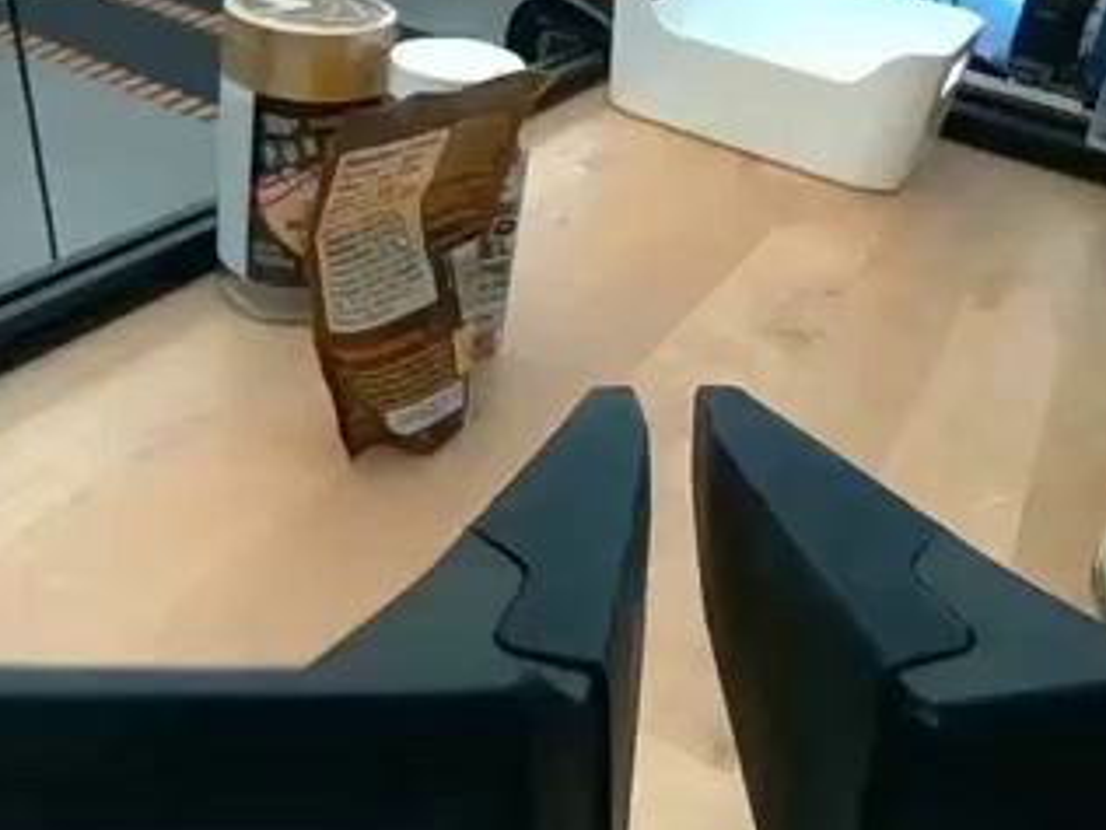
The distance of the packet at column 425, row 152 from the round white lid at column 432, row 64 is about 4.9 centimeters.
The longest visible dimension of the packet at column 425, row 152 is 11.1 centimeters.
